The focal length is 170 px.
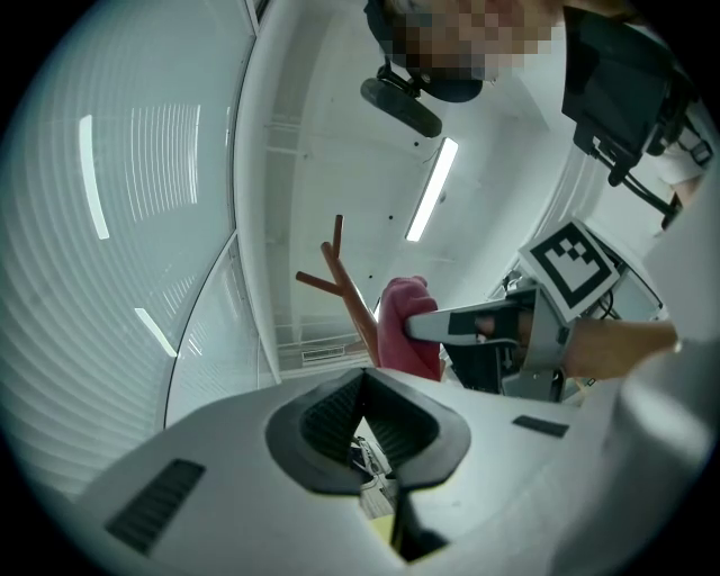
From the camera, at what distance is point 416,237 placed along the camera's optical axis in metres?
1.902

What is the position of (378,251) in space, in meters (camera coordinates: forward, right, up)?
(2.388, 0.268, 0.533)

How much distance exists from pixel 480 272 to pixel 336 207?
2.374 metres

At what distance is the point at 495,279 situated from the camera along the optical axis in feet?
6.854

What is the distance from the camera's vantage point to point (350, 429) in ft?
0.275

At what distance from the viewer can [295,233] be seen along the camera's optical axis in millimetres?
1839

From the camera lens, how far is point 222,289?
0.723m

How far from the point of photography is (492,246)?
86.07 inches

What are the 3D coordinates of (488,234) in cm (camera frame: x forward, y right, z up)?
(224.1, 203.4, 85.5)

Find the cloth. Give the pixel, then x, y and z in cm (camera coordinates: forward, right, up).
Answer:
[404, 327], at (18.9, 5.1, -4.5)

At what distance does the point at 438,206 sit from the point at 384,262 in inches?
44.70

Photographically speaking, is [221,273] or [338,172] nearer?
[221,273]

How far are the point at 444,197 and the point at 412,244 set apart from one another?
827 mm

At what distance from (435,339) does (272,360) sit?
240.3 centimetres

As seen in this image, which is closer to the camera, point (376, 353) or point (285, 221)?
point (376, 353)

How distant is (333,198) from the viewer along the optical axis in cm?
173.0

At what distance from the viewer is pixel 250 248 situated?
3.695 feet

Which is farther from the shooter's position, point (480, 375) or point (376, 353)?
point (376, 353)
